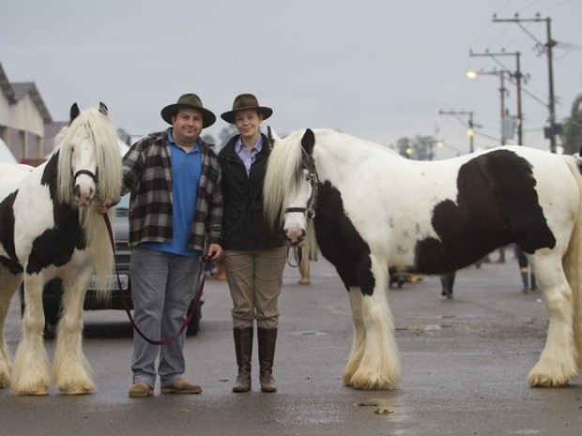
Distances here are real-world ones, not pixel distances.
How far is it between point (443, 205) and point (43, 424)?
151 inches

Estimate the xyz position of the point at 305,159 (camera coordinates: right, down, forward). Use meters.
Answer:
(0.12, -0.49, 8.98)

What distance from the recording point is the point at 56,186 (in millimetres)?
9000

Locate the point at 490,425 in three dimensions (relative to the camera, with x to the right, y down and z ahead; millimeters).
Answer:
(1349, 1403, 7285)

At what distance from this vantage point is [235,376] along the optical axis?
994 cm

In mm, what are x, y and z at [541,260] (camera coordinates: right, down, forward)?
(2137, 361, 9203)

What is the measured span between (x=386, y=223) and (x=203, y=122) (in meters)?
1.78

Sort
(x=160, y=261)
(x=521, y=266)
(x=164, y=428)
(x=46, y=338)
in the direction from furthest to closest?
(x=521, y=266) → (x=46, y=338) → (x=160, y=261) → (x=164, y=428)

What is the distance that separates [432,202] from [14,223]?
364 centimetres

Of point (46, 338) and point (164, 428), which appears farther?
point (46, 338)

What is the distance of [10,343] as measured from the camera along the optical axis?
43.9ft

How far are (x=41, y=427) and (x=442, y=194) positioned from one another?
391 cm

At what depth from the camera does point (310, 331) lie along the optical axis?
14.6 m

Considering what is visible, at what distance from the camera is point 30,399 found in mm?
8656

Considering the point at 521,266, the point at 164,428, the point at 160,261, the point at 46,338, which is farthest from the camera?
the point at 521,266

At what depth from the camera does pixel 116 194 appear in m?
8.65

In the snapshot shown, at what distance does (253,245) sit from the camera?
895cm

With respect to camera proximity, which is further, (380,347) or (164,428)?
(380,347)

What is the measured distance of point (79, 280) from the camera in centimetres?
920

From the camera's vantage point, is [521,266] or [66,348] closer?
[66,348]

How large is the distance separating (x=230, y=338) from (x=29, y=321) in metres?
4.78

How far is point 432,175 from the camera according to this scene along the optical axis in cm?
940

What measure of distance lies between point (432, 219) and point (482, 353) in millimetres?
2886
